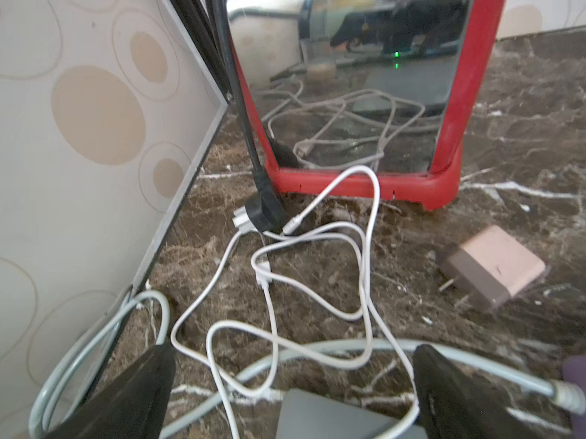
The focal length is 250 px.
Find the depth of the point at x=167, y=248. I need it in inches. 11.9in
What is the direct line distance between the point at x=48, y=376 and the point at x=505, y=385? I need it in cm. 42.5cm
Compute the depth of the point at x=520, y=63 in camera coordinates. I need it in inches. 10.8in
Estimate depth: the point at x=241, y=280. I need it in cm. 25.1cm
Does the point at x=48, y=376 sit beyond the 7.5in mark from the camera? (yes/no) yes
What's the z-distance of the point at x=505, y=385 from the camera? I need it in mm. 158mm
